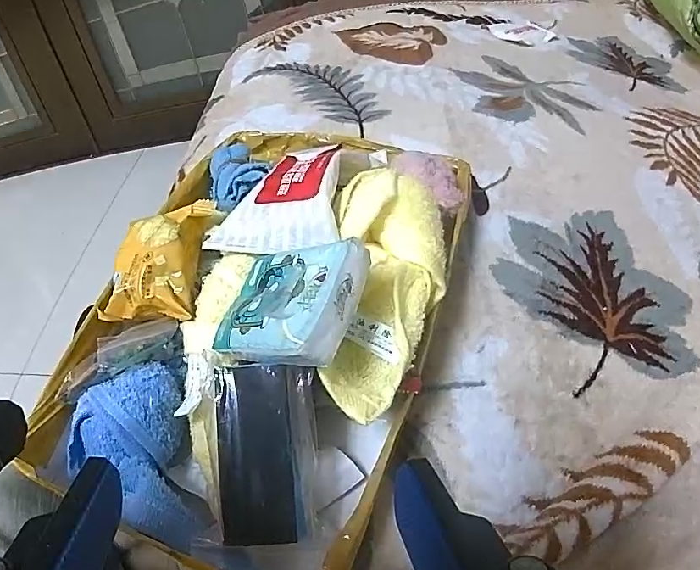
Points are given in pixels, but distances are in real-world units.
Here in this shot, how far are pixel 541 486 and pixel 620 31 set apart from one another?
2.128 feet

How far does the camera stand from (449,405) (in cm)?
27.4

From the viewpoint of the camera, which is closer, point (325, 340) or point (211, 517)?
point (325, 340)

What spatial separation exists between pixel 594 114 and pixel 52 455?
52.8 centimetres

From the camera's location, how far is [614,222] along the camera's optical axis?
362 mm

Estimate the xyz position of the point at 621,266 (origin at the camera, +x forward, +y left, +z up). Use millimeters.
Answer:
(332, -192, 16)

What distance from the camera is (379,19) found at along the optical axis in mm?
651

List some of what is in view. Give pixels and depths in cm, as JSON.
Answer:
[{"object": "yellow towel", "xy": [400, 231], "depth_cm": 26.9}, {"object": "red-and-white packet", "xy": [290, 198], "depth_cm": 28.4}, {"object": "yellow packet", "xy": [154, 265], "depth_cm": 27.8}, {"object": "blue towel", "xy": [129, 418], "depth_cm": 23.6}, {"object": "teal tissue pack", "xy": [298, 308], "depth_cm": 20.6}]

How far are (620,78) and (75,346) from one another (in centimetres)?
60.6

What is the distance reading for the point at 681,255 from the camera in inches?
13.19

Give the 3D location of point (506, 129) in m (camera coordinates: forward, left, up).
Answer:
(0.443, -0.143, 0.139)

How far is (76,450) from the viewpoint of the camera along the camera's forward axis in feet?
0.797

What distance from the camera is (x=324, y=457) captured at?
0.244 m

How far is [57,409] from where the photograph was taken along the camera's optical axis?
25.8cm

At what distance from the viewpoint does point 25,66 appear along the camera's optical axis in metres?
1.202

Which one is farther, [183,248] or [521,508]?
[183,248]

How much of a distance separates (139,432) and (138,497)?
3.4 centimetres

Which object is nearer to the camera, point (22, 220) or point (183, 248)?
point (183, 248)
